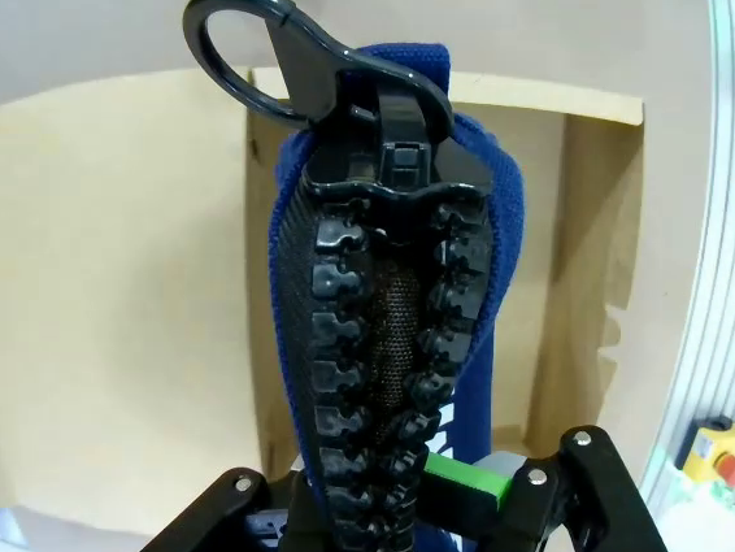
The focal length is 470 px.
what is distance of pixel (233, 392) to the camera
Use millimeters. 210 mm
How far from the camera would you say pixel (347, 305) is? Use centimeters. 7.7 cm
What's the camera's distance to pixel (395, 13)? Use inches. 9.8 in
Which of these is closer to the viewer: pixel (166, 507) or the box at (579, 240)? pixel (166, 507)
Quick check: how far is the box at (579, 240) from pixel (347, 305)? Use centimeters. 24.2 cm
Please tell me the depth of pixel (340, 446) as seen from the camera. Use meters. 0.080 m
